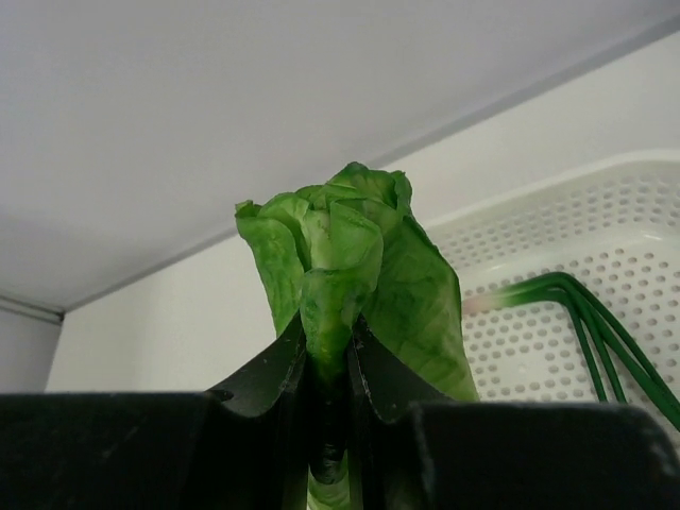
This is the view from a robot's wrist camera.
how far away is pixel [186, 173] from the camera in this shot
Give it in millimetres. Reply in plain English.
Roughly 567 millimetres.

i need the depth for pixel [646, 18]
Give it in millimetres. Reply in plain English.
It's 427 millimetres away.

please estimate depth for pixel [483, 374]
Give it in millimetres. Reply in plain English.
The depth is 364 millimetres.

